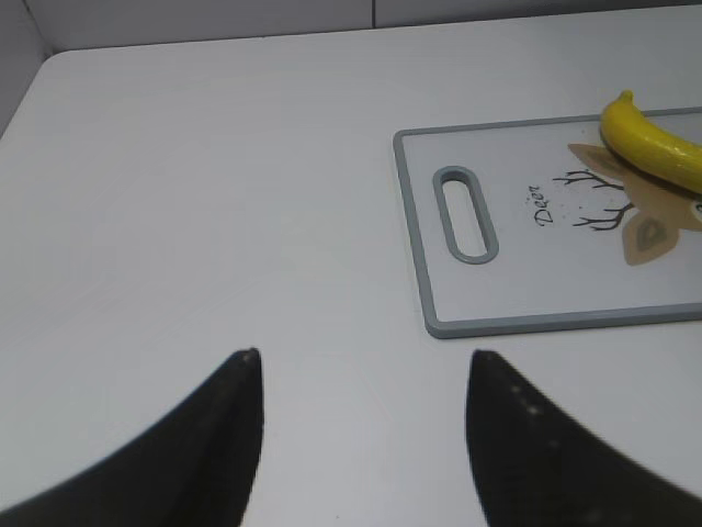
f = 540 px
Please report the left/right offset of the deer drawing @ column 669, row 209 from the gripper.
Looks like 25.3 cm to the right.
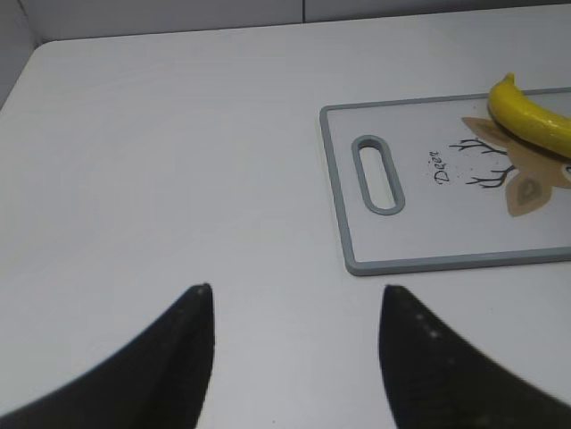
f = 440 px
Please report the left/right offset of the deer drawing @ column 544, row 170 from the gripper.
Looks like 25.3 cm to the right.
